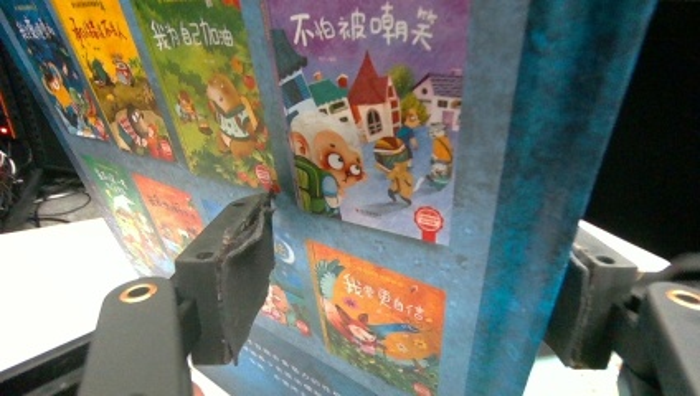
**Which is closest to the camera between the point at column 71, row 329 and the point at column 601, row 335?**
It's the point at column 601, row 335.

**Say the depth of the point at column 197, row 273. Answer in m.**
Roughly 0.070 metres from the viewpoint.

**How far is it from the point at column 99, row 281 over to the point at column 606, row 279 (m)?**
Roughly 0.413 metres in a straight line.

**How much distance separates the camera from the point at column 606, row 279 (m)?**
Roughly 0.070 metres from the viewpoint.

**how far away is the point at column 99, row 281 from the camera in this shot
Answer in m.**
0.350 metres, roughly.

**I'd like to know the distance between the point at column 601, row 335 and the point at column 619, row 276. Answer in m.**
~0.013 metres

